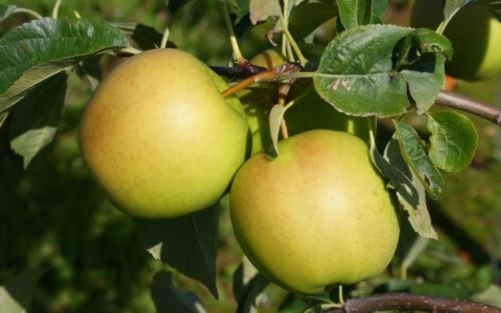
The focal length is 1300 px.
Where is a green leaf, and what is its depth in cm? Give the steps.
Location: (376, 73)
Endpoints: (318, 68), (441, 79)
Apparent size = sqrt((441 - 318)^2 + (79 - 68)^2) = 123 px
Real size ≈ 5.2 cm
Distance from the camera = focal length * real size / apparent size = 1300 * 5.2 / 123 = 55.0 cm
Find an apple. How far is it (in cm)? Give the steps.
Location: (162, 134)
Endpoints: (149, 50), (175, 216)
Apparent size = sqrt((175 - 149)^2 + (216 - 50)^2) = 168 px
Real size ≈ 7.2 cm
Distance from the camera = focal length * real size / apparent size = 1300 * 7.2 / 168 = 55.7 cm
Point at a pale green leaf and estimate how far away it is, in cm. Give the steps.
Location: (451, 140)
Endpoints: (445, 111), (458, 171)
Apparent size = sqrt((458 - 445)^2 + (171 - 111)^2) = 61 px
Real size ≈ 2.7 cm
Distance from the camera = focal length * real size / apparent size = 1300 * 2.7 / 61 = 57.5 cm
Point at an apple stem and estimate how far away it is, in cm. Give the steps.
Location: (251, 81)
Endpoints: (221, 93), (275, 71)
Apparent size = sqrt((275 - 221)^2 + (93 - 71)^2) = 58 px
Real size ≈ 2.5 cm
Distance from the camera = focal length * real size / apparent size = 1300 * 2.5 / 58 = 56.0 cm
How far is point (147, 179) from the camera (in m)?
0.55
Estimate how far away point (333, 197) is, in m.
0.55
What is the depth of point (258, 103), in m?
0.60
